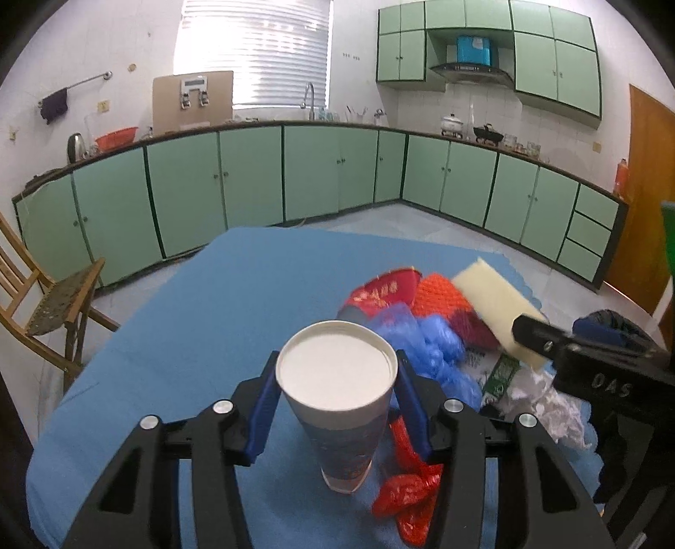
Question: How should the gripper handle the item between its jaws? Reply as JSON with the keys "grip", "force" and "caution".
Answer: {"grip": "close evenly on both sides", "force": "gentle", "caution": "keep it upright and avoid crushing it"}

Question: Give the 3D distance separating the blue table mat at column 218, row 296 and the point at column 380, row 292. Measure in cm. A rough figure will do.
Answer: My estimate is 20 cm.

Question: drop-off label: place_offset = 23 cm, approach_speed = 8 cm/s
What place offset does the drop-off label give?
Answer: The label gives a place offset of 23 cm.

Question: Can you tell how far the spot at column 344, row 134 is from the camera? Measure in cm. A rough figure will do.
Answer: About 177 cm from the camera.

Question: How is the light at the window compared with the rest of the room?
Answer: Much brighter, nearly washed out.

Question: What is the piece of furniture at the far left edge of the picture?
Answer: It is a wooden chair.

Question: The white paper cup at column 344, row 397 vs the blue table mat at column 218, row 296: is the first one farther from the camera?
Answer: nope

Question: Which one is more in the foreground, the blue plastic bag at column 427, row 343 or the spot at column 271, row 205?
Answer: That would be the blue plastic bag at column 427, row 343.

